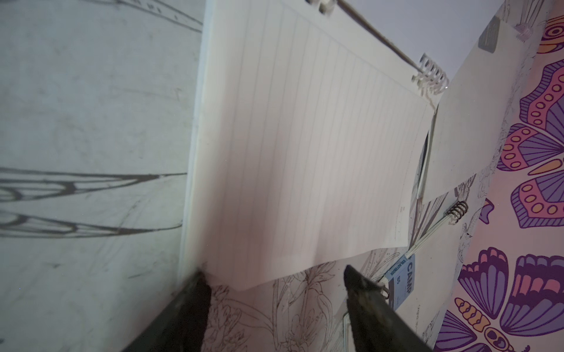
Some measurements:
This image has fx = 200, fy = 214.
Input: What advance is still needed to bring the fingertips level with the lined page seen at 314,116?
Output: roughly 2.2 inches
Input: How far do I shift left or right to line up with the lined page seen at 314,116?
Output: 0.8 inches right
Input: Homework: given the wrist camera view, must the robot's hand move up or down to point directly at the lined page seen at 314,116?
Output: up
